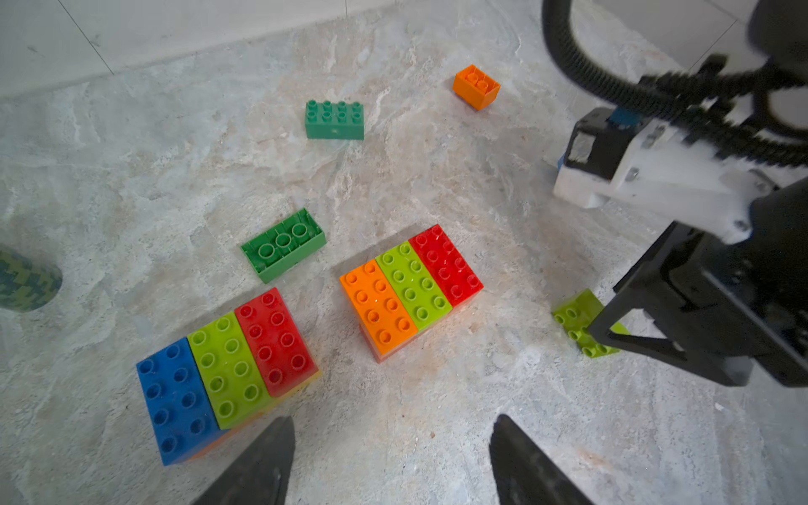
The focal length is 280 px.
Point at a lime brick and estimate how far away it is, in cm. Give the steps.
Pixel: (422, 297)
Opposite edges: (391, 249), (436, 320)
Span in the image = sqrt((436 - 391)^2 + (320 - 249)^2) = 84 px
True span: about 6.2 cm
Depth = focal length * true span / span in the image = 280 * 6.2 / 84 = 20.7 cm
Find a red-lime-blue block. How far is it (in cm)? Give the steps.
Pixel: (181, 411)
Opposite edges: (154, 354), (197, 452)
Span in the image = sqrt((197 - 154)^2 + (452 - 354)^2) = 107 px
True span: about 6.4 cm
Depth = focal length * true span / span in the image = 280 * 6.4 / 107 = 16.7 cm
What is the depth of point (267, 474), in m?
0.073
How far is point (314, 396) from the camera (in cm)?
21.3
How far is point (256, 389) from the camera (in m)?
0.176
